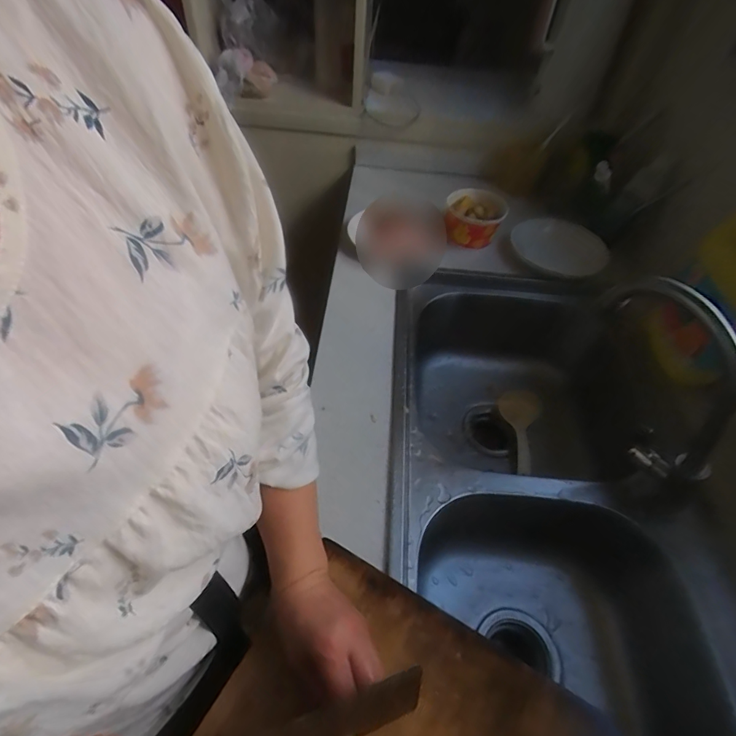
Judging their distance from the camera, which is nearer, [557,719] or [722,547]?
[557,719]

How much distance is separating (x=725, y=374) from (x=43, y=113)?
70.9 centimetres

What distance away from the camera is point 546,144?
929 mm

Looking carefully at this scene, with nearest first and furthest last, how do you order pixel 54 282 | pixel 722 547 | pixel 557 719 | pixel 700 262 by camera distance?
pixel 54 282 < pixel 557 719 < pixel 722 547 < pixel 700 262

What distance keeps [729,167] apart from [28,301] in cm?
105.5

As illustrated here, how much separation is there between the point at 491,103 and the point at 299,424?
44.87 inches

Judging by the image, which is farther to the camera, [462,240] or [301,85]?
[301,85]

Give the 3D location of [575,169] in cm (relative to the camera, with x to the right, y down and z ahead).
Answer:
(42.1, -40.3, 86.9)

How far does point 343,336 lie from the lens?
651 mm

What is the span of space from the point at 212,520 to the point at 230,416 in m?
0.06

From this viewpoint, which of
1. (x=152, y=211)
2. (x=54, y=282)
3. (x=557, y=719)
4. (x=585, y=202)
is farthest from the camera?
(x=585, y=202)

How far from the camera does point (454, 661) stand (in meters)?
0.38

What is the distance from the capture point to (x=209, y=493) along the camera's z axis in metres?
0.23

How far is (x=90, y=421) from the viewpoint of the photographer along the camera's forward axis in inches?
6.77

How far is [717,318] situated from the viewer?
1.161 ft

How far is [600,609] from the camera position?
550mm

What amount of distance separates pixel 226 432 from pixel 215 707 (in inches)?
10.96

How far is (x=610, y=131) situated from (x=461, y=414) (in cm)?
68.0

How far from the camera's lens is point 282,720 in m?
0.33

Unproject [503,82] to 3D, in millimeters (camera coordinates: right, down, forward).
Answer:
(344, -724, 1087)

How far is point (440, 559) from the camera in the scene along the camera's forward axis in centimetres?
59.8

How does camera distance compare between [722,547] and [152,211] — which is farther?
[722,547]

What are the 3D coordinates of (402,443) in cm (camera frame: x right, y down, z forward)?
(4.3, 9.5, 53.9)
